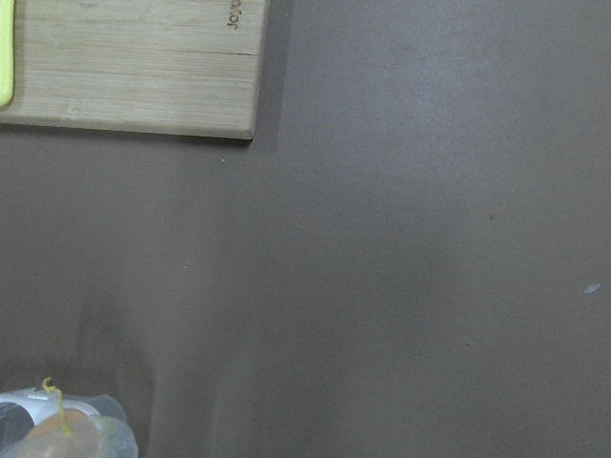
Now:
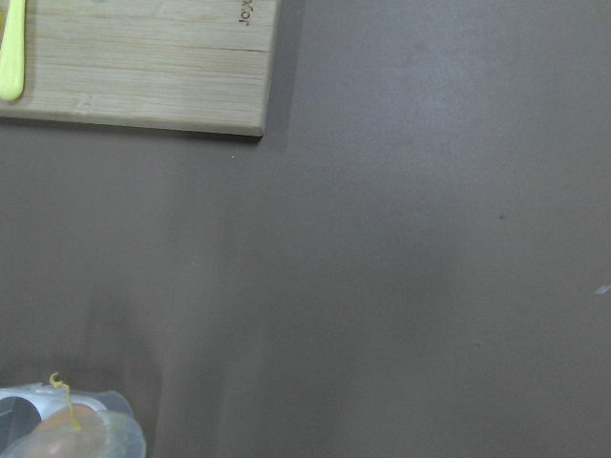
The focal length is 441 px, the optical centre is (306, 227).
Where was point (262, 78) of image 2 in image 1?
[251, 82]
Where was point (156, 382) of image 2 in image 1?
[148, 385]
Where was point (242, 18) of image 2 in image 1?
[230, 22]
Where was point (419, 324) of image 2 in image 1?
[410, 325]
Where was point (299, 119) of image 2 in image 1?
[288, 122]
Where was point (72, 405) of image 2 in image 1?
[64, 411]
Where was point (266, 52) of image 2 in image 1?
[255, 56]
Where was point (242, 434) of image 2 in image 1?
[234, 437]
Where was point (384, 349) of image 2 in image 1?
[375, 350]
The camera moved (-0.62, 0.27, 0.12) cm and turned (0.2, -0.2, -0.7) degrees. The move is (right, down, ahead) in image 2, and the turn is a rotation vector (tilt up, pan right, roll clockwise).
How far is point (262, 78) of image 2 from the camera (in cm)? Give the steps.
In image 1: (251, 82)
Lens distortion: small
With the camera's turn undone = (251, 82) rotated by (-0.2, 0.2, 0.7) degrees = (254, 83)
Parallax in x = 254 - 262 = -8 px, too small to triangulate
Depth by eye ≈ 34.3 cm
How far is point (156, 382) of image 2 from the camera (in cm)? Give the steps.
In image 1: (148, 385)
Lens distortion: small
With the camera's turn undone = (148, 385) rotated by (-0.2, 0.2, 0.7) degrees = (148, 385)
Parallax in x = 148 - 156 = -8 px, too small to triangulate
Depth by eye ≈ 32.8 cm
